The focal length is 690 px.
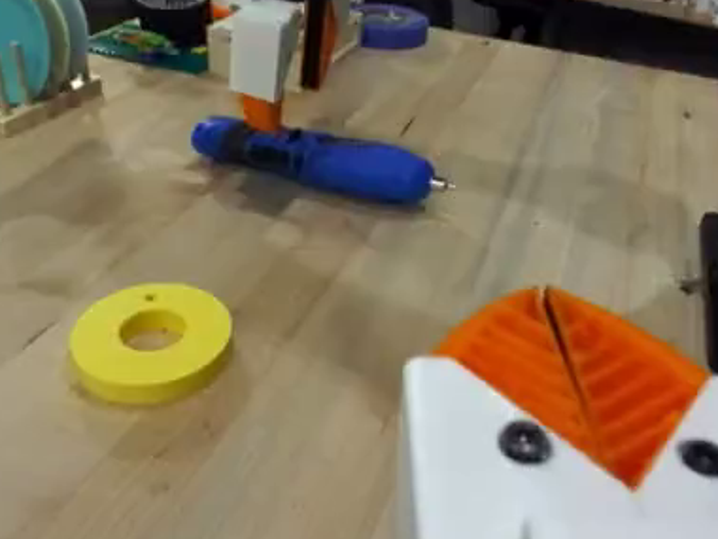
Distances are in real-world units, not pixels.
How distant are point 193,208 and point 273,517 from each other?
11.15 inches

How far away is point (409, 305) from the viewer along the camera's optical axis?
1.496ft

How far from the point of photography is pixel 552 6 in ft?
6.881

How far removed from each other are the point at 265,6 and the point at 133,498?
0.301m

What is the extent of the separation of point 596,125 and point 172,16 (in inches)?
18.66

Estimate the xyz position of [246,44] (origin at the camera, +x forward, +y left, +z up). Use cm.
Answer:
(44.2, 7.2, 14.4)

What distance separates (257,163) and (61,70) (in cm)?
22.3

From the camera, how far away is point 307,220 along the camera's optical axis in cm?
53.4

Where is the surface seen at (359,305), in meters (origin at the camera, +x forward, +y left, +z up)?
(0.453, -0.001, -0.024)

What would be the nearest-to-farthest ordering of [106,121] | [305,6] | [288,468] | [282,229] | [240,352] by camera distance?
[288,468], [240,352], [305,6], [282,229], [106,121]

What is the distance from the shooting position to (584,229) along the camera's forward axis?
1.806 feet

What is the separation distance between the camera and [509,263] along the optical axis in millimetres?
503

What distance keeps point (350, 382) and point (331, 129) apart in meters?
0.345

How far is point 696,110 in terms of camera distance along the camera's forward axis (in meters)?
0.780

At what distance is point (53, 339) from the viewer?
0.409 m

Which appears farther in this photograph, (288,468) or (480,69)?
(480,69)

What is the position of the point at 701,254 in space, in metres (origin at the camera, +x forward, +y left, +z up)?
(0.526, -0.265, 0.012)

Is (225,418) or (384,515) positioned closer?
(384,515)

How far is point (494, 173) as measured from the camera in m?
0.621

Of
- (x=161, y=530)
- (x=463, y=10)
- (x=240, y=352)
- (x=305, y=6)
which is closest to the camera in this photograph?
(x=161, y=530)

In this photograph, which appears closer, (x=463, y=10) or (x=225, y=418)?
(x=225, y=418)

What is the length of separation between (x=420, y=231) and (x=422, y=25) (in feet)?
1.534

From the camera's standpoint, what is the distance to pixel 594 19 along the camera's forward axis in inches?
83.45
